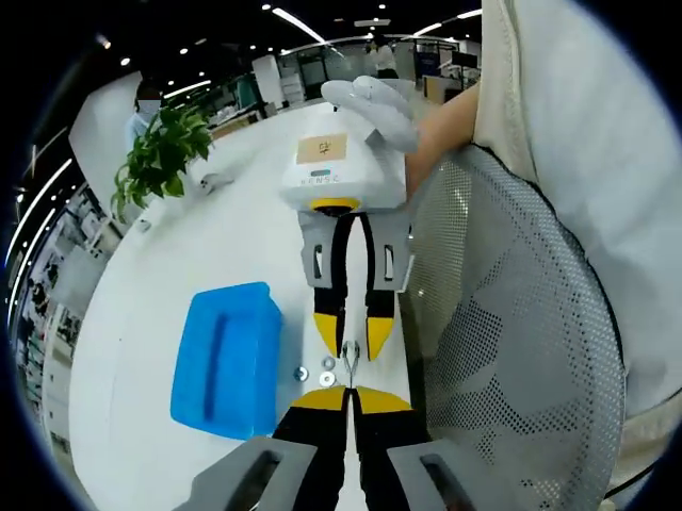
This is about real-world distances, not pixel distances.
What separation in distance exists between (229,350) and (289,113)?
1.522m

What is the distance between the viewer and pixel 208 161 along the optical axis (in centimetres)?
85.9

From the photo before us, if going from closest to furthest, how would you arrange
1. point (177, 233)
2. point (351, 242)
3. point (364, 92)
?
point (364, 92), point (351, 242), point (177, 233)

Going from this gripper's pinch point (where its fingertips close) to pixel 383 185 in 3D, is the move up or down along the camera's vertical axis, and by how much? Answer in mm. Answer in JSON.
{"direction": "up", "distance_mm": 100}

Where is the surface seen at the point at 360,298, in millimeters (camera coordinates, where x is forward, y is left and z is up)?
(268, -8, -25)

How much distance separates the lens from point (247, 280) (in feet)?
1.034

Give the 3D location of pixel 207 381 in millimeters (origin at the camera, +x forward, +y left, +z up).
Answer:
(217, 184, -131)

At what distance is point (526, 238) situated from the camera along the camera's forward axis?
139 millimetres

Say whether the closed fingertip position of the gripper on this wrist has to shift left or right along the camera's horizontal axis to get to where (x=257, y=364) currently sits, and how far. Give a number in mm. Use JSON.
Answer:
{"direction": "left", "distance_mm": 94}

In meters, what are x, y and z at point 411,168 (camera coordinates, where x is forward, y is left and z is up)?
(0.167, -0.048, 0.090)

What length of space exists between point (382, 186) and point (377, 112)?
0.036 meters

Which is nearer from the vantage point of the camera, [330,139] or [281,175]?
[330,139]

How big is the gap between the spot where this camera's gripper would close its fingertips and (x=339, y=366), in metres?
0.114

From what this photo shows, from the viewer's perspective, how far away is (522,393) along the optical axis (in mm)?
116

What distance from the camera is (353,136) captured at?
0.089 metres

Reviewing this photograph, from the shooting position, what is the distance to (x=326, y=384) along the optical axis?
20.9 cm

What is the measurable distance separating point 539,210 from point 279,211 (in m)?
0.411

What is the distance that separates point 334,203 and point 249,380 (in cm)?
22.2

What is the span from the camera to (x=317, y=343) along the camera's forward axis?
0.242m

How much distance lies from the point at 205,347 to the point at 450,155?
386 mm

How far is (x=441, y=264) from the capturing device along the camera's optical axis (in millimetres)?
254

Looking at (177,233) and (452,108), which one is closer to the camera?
(452,108)

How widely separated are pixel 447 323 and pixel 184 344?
0.307m

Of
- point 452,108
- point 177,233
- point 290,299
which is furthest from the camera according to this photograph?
point 177,233

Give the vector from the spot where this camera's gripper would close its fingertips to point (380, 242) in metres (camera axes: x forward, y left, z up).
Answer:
(0.044, -0.016, 0.084)

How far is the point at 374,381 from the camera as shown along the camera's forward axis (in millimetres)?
208

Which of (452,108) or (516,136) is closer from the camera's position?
(516,136)
